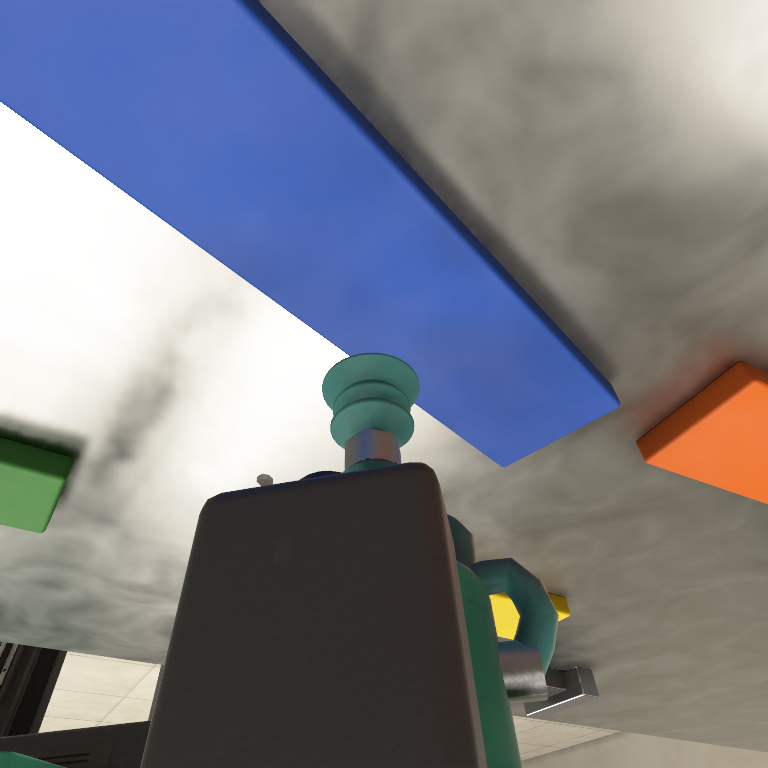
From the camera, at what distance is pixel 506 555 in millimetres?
335

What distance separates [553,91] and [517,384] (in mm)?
101

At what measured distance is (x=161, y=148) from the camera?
0.14m

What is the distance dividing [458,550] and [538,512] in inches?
8.69

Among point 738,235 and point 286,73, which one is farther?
point 738,235

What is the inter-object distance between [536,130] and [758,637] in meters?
0.51

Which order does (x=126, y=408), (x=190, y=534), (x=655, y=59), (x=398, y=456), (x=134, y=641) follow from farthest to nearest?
(x=134, y=641), (x=190, y=534), (x=126, y=408), (x=655, y=59), (x=398, y=456)

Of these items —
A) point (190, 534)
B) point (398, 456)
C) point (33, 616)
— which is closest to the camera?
point (398, 456)

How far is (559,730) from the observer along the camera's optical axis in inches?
167.89

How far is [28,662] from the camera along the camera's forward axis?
97.1 cm

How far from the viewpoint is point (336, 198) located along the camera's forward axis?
0.15m

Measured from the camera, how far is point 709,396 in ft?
0.75

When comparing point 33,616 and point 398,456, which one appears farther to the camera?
point 33,616

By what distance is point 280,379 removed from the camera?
8.61 inches

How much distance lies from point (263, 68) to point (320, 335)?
0.313 ft

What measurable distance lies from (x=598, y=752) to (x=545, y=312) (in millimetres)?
5584

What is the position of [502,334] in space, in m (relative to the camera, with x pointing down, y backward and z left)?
(-0.018, -0.189, -0.042)

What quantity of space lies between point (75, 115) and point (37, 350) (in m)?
0.10

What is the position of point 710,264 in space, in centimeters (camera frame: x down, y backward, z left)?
(-4.3, -18.8, -11.6)

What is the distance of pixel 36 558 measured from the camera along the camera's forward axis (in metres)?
0.31

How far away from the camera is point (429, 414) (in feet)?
0.78

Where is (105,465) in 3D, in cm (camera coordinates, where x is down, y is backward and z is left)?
(3.9, -25.4, 13.3)

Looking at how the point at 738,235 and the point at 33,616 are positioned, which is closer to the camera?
the point at 738,235
